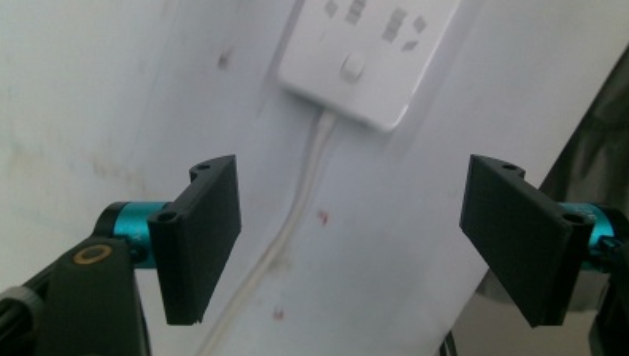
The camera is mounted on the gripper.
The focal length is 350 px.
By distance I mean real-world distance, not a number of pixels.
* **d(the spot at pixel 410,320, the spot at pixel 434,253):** 6 centimetres
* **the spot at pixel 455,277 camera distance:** 29 centimetres
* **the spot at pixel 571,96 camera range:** 25 centimetres
